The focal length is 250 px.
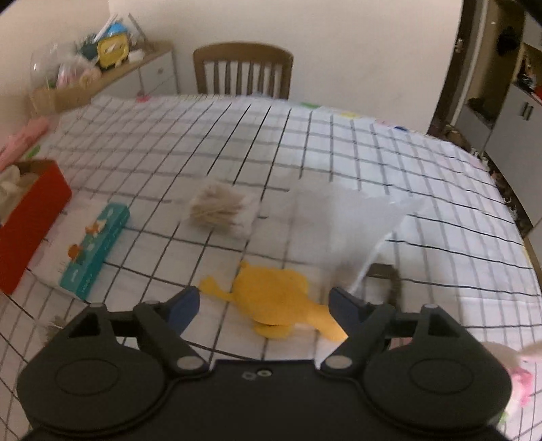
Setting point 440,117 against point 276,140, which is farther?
point 440,117

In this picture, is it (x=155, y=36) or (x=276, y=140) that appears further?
(x=155, y=36)

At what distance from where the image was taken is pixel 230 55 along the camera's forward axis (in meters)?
0.847

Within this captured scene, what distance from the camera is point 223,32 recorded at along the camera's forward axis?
83.3 centimetres

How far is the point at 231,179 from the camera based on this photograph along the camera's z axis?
0.980 ft

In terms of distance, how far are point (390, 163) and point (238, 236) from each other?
0.838ft

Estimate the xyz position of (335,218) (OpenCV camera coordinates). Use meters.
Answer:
(0.075, -0.014, 0.263)

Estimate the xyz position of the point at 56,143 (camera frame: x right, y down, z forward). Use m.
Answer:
(-0.439, -0.185, 0.369)

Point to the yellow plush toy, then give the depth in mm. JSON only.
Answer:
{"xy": [274, 298], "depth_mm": 186}

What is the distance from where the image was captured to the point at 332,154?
1.109 ft

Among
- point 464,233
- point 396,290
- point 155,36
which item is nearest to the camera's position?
point 396,290

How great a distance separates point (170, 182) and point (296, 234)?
0.550 feet

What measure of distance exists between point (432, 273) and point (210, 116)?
409 millimetres

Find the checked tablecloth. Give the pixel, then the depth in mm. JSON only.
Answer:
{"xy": [338, 153], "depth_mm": 342}

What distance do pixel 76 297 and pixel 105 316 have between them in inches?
6.57

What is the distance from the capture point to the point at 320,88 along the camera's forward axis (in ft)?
3.264

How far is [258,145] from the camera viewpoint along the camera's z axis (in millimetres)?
347

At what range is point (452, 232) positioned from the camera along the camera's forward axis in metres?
0.255

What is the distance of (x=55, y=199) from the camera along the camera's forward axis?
25.1cm
